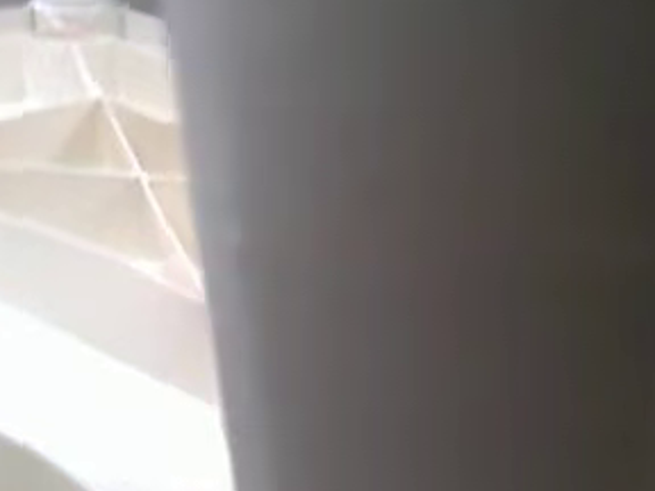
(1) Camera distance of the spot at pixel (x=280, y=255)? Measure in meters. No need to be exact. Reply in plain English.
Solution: Along the camera's viewing axis, the spot at pixel (x=280, y=255) is 0.05 m out.
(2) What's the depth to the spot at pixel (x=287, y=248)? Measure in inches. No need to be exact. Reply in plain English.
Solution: In this image, the depth of the spot at pixel (x=287, y=248) is roughly 2 in.
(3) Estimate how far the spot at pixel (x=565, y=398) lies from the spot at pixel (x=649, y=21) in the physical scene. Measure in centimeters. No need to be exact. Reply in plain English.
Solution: The distance of the spot at pixel (x=649, y=21) from the spot at pixel (x=565, y=398) is about 2 cm.
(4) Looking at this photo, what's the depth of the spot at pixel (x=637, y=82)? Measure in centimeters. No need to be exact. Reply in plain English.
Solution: The estimated depth of the spot at pixel (x=637, y=82) from the camera is 4 cm.
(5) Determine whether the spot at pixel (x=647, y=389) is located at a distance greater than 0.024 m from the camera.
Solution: yes
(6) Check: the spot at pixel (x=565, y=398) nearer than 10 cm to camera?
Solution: yes
